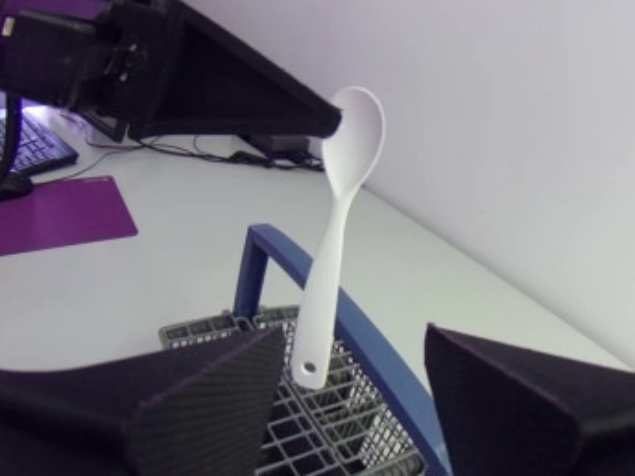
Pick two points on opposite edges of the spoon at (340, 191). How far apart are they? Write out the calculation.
Physical size ≈ 12.6 cm
Opposite edges: (295, 381), (365, 88)
Size in the image = sqrt((365 - 295)^2 + (381 - 88)^2) = 301 px
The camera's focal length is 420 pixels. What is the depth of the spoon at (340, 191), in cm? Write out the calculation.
Distance from the camera = focal length * physical size / size in the image = 420 * 12.6 / 301 = 17.6 cm
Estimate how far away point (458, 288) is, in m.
0.695
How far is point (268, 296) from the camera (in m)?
0.551
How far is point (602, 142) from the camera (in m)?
0.605
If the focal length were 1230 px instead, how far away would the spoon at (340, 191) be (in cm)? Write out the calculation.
Distance from the camera = focal length * physical size / size in the image = 1230 * 12.6 / 301 = 51.5 cm
